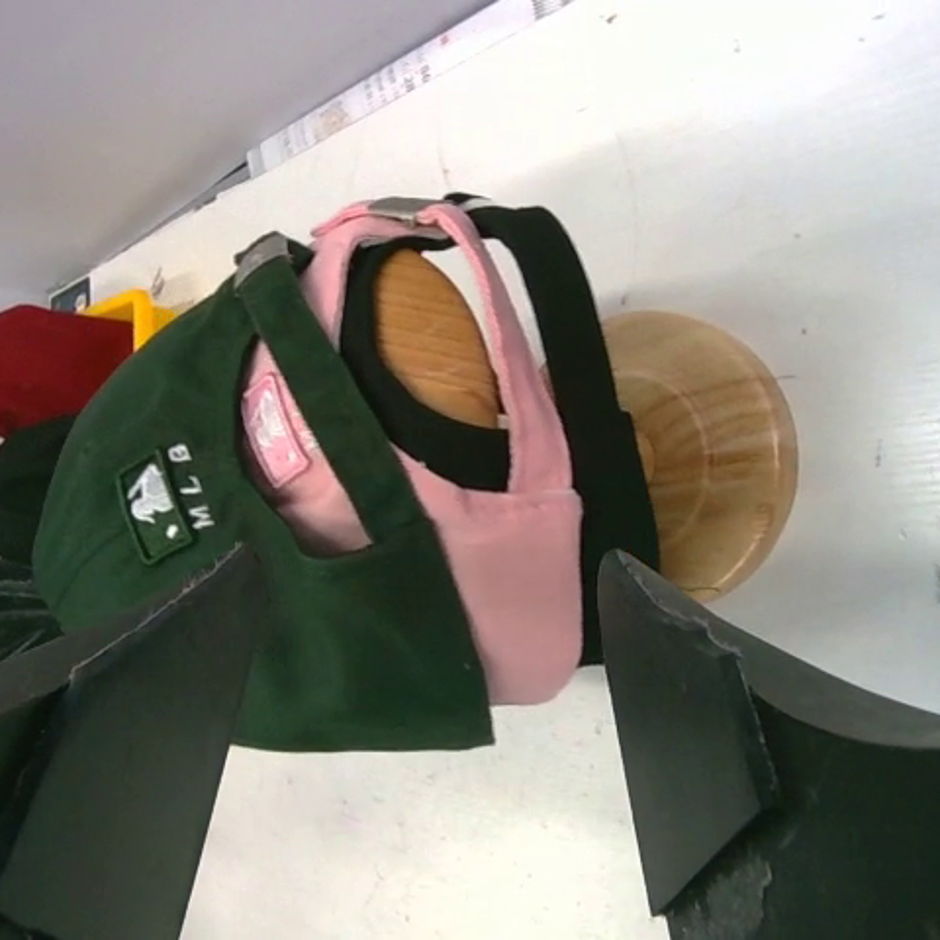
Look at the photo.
- Right or left: which way to slide the gripper toward the wooden stand at (709, 412)?
- right
- Which way must you shift to be aligned with the pink strap at (535, 435): left or right?
- right
- For the next grasp on the green cap at (367, 657), shift left or shift right?
- left
- how much further forward from fingertips to the green cap at (367, 657)
- approx. 0.011 metres
- Going 0.1 metres along the direction the fingers point: short of the pink strap at (535, 435) still? Return a boolean.
- false
